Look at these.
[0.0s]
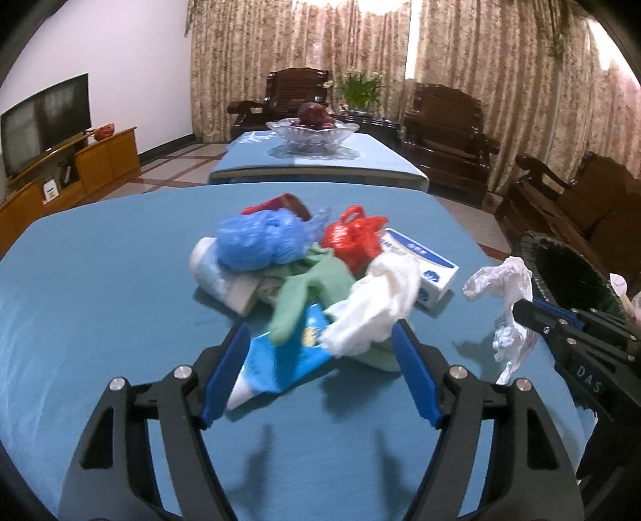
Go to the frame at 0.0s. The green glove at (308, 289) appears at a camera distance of 0.204 meters.
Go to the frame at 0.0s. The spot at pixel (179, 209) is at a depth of 0.390 meters.
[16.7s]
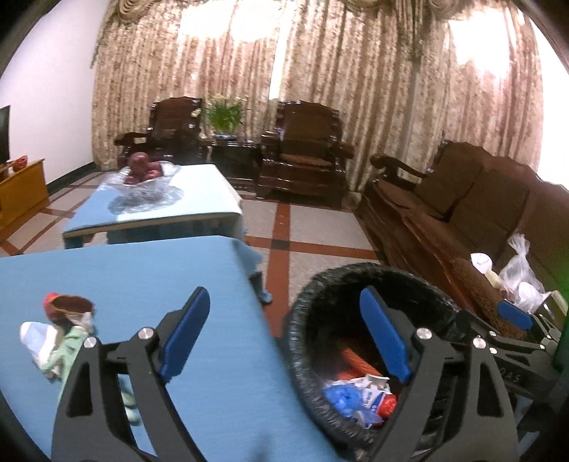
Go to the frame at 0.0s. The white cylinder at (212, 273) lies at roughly 0.216 meters from the camera.
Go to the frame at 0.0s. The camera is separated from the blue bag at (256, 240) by 0.199 meters.
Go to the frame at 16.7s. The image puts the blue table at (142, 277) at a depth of 0.328 meters.
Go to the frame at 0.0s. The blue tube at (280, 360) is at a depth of 0.175 meters.
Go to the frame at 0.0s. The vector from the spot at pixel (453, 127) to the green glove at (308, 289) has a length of 2.578 meters.
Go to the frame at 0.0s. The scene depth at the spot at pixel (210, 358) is 0.080 meters.
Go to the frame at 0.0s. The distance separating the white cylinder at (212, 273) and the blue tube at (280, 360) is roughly 0.105 meters.
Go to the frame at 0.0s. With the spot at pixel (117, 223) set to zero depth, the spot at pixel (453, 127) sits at 1.579 meters.
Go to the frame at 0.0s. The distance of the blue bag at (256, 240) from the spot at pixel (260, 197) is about 0.253 meters.
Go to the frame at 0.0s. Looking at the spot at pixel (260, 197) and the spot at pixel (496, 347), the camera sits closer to the spot at pixel (496, 347).
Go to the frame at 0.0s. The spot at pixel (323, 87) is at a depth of 2.204 meters.
